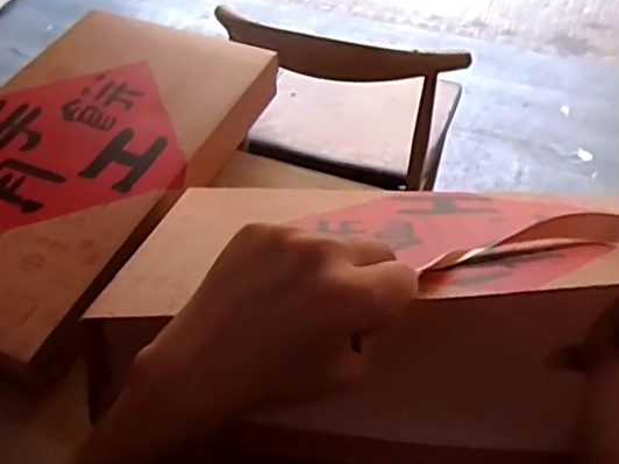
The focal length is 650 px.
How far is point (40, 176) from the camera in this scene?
25.98 inches

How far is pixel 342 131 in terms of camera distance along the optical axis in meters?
1.37

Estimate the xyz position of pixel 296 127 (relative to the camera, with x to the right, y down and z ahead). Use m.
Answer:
(-0.030, -0.214, 1.337)

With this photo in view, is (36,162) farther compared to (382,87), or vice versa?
(382,87)

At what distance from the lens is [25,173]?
0.66 m

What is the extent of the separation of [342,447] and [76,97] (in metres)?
0.54

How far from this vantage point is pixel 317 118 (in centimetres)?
139.1

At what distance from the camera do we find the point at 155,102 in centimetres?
74.9

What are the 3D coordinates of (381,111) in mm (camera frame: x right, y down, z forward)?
(157, -269, 1467)

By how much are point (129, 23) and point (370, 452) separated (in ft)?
2.07

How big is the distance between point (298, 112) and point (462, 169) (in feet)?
2.28

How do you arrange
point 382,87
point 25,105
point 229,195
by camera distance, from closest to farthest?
point 229,195 < point 25,105 < point 382,87

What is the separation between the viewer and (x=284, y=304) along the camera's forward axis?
29.2cm

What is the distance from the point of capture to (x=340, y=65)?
103.0cm

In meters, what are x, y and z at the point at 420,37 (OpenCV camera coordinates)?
(0.404, -0.714, 2.441)

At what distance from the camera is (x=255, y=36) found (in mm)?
1114

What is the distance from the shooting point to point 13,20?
101.16 inches

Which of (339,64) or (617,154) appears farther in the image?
(617,154)

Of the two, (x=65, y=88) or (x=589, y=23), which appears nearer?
(x=65, y=88)

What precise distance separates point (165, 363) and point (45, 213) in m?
0.38

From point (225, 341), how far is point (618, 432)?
209mm

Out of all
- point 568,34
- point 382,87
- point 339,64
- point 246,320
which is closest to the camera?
point 246,320

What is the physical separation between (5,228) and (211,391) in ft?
1.35
